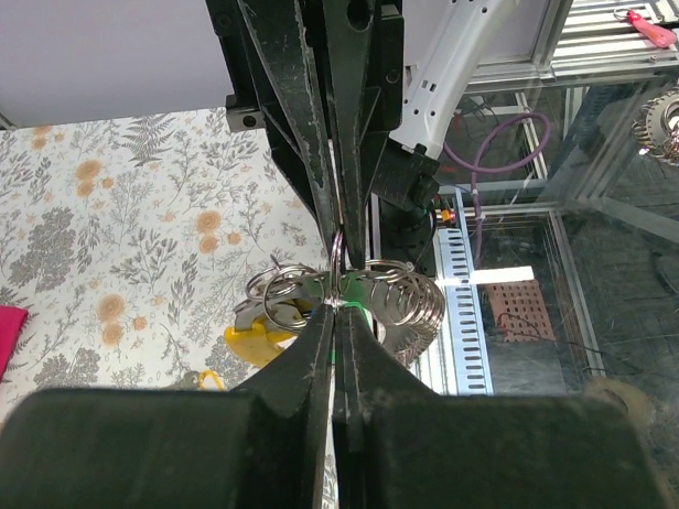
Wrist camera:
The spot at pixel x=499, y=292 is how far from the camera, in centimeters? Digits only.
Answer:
54.1
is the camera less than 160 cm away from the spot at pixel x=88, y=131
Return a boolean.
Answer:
true
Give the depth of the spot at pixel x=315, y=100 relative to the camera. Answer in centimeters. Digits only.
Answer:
13.7
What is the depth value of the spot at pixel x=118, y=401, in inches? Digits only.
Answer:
1.3
